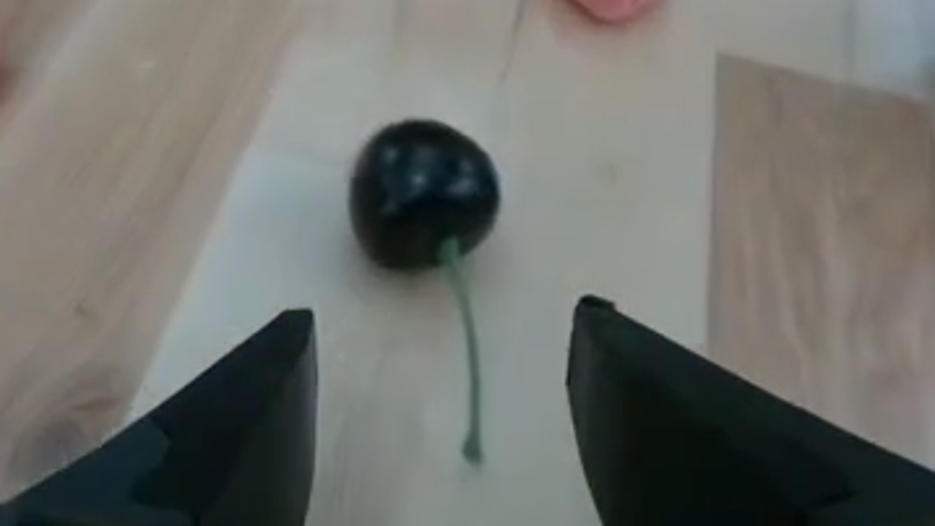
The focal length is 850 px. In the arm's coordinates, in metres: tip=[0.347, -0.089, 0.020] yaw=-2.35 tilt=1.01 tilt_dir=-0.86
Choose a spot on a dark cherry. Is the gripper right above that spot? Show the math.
Dark cherry: pixel (425, 193)
Spot straight below the gripper: (401, 439)
Gap right in the picture: about 0.002 m
Gap up in the picture: about 0.031 m
Picture right, in the arm's axes = (cos(yaw), sin(yaw)) = (cos(-2.35), sin(-2.35)) = (-0.703, -0.711)
Picture up, in the arm's axes = (-sin(yaw), cos(yaw)) = (0.711, -0.703)
Move = gap right * picture right + gap up * picture up = 0.002 * (-0.703, -0.711) + 0.031 * (0.711, -0.703) = (0.021, -0.023) m
New position = tip + move = (0.347, -0.089) + (0.021, -0.023) = (0.368, -0.112) m
Length of the move = sqrt(0.021^2 + (-0.023)^2) = 0.031 m
Lined up (within 0.02 m)? 0.031 >= 0.02, so no
